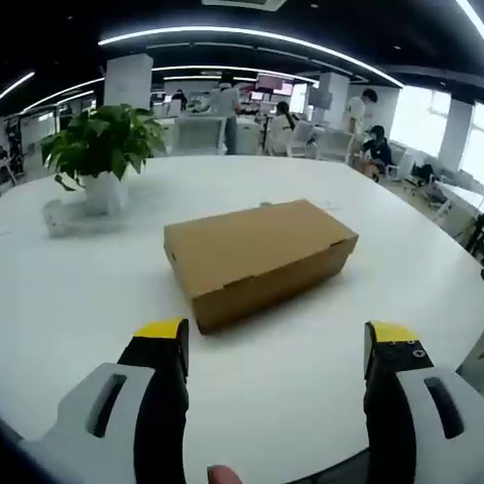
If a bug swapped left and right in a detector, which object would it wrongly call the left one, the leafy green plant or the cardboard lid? the cardboard lid
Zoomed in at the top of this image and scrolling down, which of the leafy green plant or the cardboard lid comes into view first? the leafy green plant
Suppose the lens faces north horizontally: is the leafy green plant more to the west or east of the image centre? west
